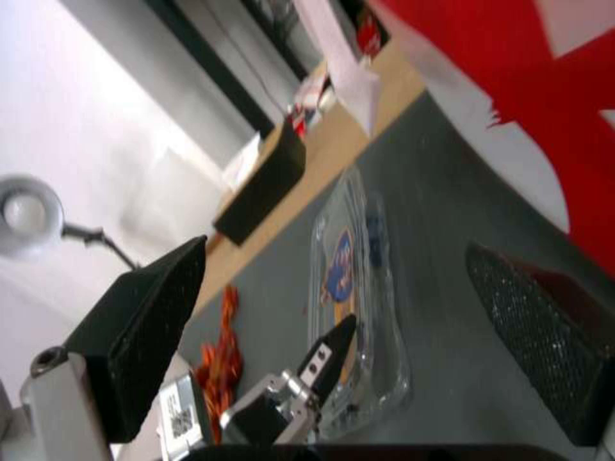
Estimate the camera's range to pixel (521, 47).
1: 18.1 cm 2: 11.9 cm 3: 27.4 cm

2

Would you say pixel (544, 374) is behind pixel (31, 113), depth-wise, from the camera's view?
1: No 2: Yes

1

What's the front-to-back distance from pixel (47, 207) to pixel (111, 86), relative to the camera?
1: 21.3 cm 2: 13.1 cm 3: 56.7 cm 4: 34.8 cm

2

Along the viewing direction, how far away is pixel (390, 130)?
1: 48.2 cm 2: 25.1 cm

1

